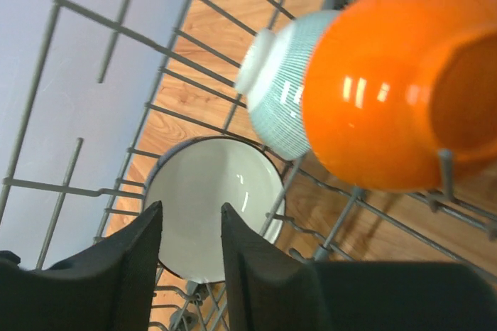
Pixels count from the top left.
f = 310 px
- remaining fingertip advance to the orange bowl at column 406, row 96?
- 26 millimetres
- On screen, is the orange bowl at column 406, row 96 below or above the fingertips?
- above
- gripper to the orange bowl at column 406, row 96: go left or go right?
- right
